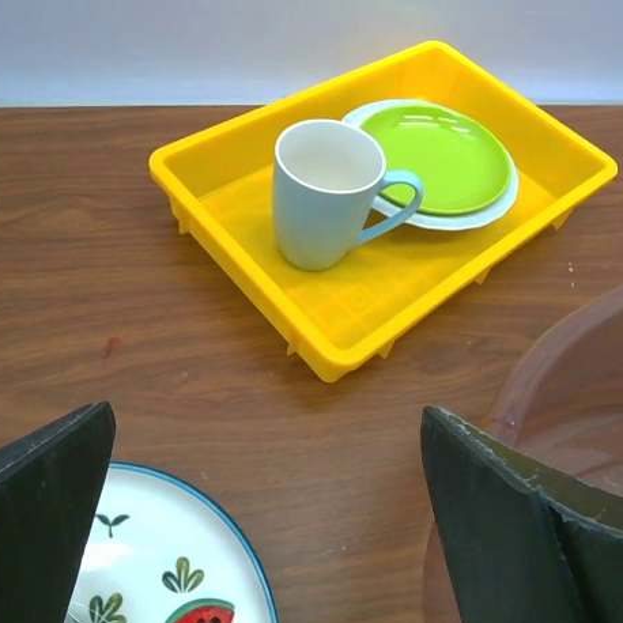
Is a small cleared corner of the counter enough for the yellow tray at (338, 316) if it's enough for the white mug? no
If the yellow tray at (338, 316) and the white mug were each laid flat in a case, which would need the shorter case, the yellow tray at (338, 316) or the white mug? the white mug
